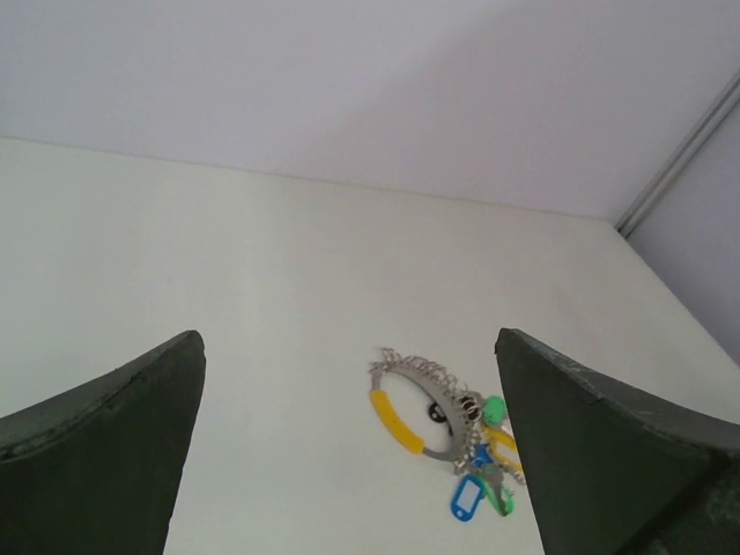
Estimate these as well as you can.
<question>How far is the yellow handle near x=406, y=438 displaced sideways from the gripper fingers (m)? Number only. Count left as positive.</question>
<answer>-0.052</answer>
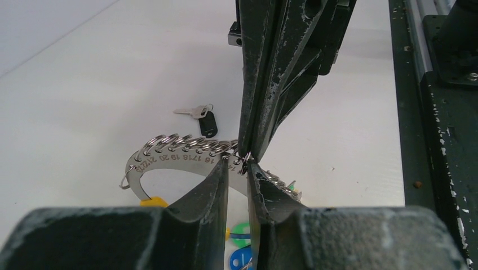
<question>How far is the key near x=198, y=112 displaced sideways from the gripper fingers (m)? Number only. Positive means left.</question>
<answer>+0.058</answer>
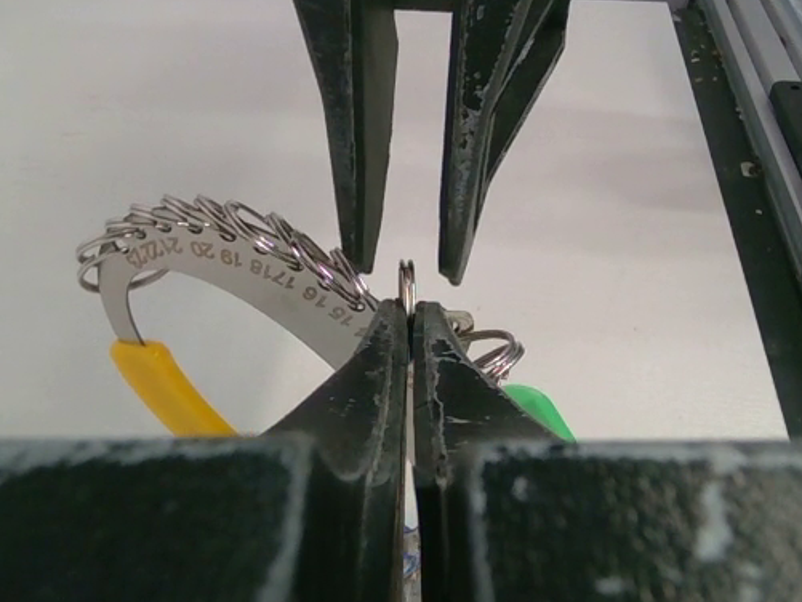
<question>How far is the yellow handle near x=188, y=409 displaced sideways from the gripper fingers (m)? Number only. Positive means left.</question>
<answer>+0.065</answer>
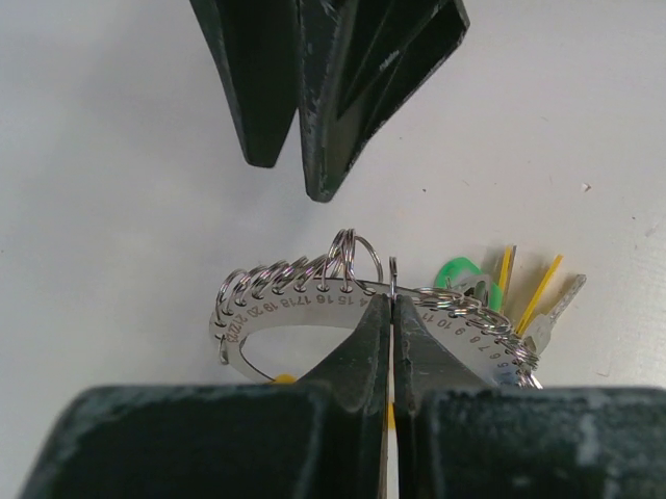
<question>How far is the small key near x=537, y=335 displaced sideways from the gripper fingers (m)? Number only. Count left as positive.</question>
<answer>-0.069</answer>
